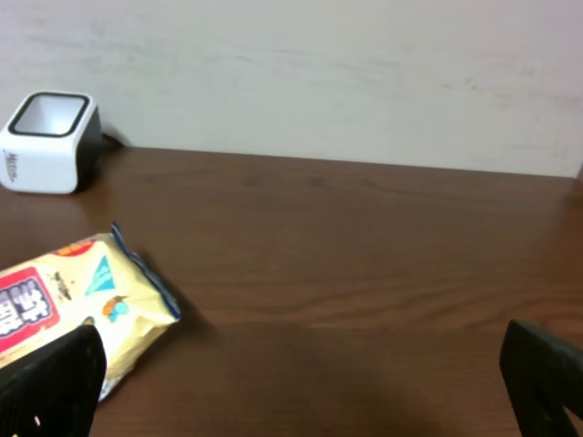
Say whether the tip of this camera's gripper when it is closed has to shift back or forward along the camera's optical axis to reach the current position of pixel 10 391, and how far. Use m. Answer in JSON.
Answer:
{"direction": "back", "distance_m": 0.031}

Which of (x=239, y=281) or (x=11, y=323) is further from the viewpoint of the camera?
(x=239, y=281)

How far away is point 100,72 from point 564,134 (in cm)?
72.1

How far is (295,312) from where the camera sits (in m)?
0.338

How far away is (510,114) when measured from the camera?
615 millimetres

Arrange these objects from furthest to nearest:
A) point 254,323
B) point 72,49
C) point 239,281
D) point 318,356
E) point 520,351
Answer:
point 72,49, point 239,281, point 254,323, point 318,356, point 520,351

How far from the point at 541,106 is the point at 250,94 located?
45.3 cm

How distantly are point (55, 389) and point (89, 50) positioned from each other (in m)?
0.570

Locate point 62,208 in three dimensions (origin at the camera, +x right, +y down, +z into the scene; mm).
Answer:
(-255, -11, 439)

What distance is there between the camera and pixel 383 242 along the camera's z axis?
1.464ft

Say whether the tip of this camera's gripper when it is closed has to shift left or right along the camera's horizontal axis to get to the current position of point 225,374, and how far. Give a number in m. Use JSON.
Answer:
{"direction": "left", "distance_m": 0.047}

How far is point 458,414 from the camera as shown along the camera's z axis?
0.883 ft

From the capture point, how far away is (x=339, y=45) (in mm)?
547

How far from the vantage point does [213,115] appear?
0.585m

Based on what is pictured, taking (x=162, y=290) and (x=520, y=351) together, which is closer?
(x=520, y=351)

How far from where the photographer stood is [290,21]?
527 mm

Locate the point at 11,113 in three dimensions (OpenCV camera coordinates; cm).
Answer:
(-40.2, -15.1, 56.4)

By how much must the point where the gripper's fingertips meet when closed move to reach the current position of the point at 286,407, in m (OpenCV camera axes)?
(-0.004, 0.091, 0.167)

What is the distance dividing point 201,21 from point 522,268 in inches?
19.65

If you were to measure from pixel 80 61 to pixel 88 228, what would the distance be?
269 millimetres

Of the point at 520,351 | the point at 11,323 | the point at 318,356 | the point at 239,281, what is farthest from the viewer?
the point at 239,281

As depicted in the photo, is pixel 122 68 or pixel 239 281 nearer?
pixel 239 281

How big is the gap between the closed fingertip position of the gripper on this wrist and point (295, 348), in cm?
22.0

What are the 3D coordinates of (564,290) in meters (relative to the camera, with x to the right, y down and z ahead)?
(0.283, 0.075, 0.403)

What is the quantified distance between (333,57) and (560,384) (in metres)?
0.545

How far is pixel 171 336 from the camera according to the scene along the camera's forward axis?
30.2cm

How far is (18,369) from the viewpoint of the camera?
0.231 feet
